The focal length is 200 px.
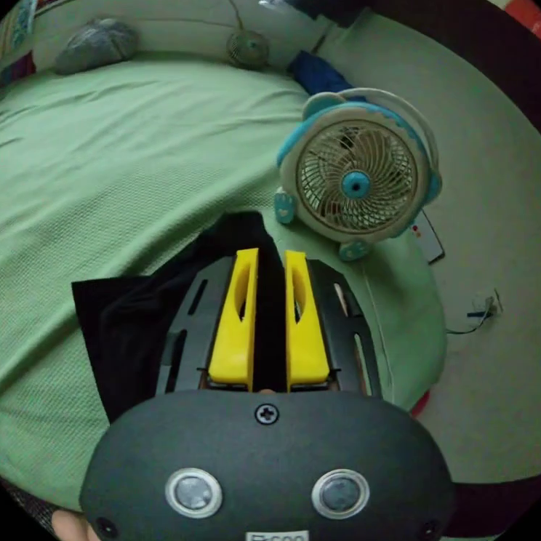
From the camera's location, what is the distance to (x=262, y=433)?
0.139 ft

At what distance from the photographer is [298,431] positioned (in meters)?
0.043

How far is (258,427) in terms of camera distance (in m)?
0.044

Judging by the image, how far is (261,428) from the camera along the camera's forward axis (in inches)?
1.71
